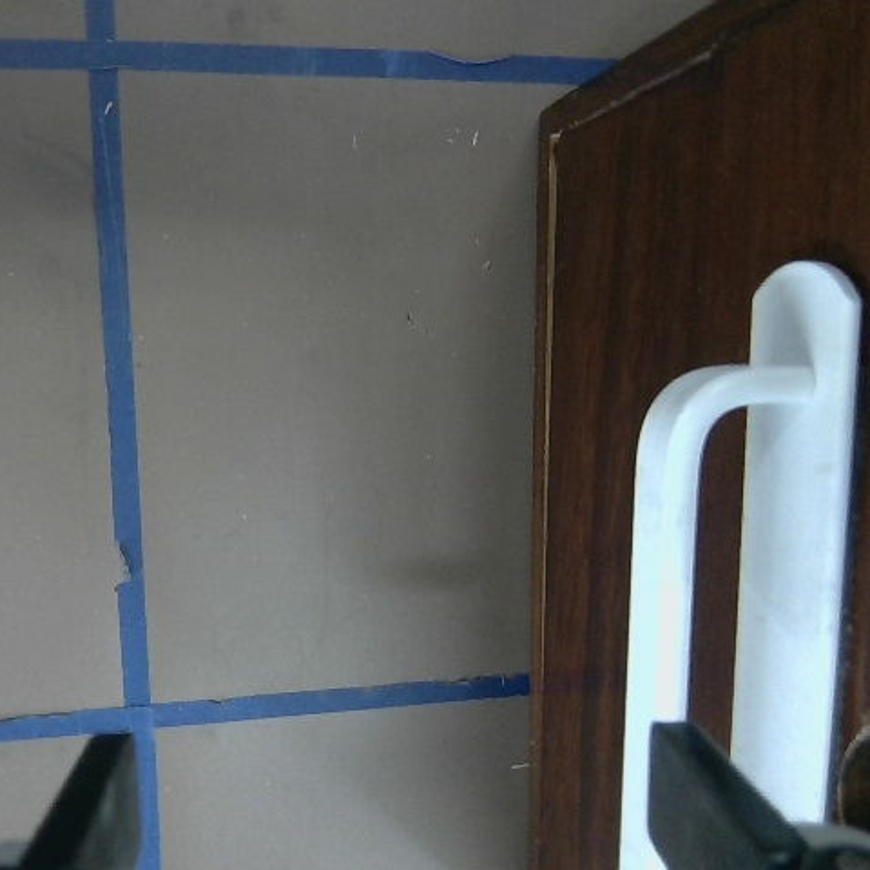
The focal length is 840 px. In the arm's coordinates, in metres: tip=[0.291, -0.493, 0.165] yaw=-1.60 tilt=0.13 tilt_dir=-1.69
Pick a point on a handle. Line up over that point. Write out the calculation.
Handle: at (798, 381)
Spot straight below the gripper: (301, 541)
Offset right in the picture ≈ 0.083 m
Offset up in the picture ≈ 0.067 m
Picture right, in the arm's axes = (cos(yaw), sin(yaw)) = (cos(-1.60), sin(-1.60)) = (-0.029, -1.000)
Picture up, in the arm's axes = (-sin(yaw), cos(yaw)) = (1.000, -0.029)
Move = offset right × picture right + offset up × picture up = 0.083 × (-0.029, -1.000) + 0.067 × (1.000, -0.029) = (0.065, -0.085) m
New position = tip + move = (0.291, -0.493) + (0.065, -0.085) = (0.356, -0.578) m
Length of the move = √(0.065² + (-0.085)²) = 0.107 m
Lined up before the move (within 0.02 m)? 0.107 ≥ 0.02, so no
